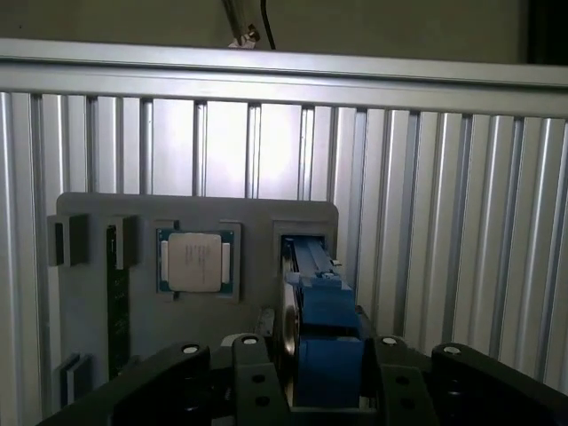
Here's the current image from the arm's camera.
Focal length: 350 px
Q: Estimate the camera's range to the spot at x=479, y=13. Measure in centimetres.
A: 102 cm.
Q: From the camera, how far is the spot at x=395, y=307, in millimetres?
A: 275 mm.
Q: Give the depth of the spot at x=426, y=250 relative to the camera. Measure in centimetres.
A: 27 cm.
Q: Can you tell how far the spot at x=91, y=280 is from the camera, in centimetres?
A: 26 cm.
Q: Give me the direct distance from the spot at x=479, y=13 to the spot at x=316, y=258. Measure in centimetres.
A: 119 cm.
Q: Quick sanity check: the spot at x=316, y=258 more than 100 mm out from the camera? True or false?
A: True.
